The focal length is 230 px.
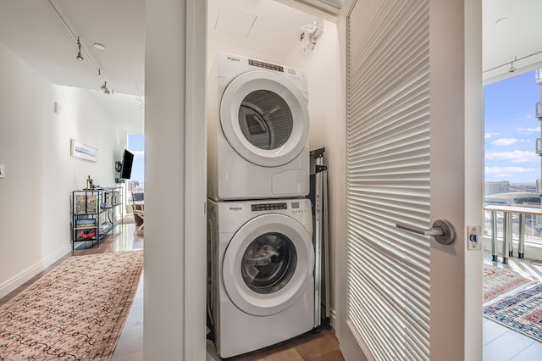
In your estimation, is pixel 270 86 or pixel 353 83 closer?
pixel 353 83

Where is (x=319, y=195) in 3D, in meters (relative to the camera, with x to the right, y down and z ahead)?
(0.35, 0.11, 1.63)

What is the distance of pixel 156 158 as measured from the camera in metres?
0.99

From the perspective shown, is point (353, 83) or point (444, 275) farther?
point (353, 83)

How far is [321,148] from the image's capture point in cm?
173

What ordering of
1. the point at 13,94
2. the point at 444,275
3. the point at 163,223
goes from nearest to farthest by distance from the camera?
the point at 444,275 → the point at 163,223 → the point at 13,94

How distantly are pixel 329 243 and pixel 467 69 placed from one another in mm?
1349

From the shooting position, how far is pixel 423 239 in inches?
26.9

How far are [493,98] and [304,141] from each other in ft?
12.1

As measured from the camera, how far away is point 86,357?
1333 mm

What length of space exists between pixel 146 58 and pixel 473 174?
1.22 metres

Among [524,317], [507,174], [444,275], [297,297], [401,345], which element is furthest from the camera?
[507,174]

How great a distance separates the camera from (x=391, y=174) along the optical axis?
86 centimetres

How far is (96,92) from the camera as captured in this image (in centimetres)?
422

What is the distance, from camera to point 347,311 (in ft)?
4.01

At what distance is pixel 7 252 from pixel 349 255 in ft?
10.1

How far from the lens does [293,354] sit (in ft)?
4.40

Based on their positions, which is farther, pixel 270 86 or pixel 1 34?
pixel 1 34

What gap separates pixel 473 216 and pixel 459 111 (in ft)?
0.85

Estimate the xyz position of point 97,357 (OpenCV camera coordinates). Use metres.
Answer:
(-1.02, 1.04, 1.33)

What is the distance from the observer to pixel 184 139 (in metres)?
1.03

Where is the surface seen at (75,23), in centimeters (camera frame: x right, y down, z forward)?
(-142, -115, 166)

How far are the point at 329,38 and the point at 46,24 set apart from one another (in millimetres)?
2092
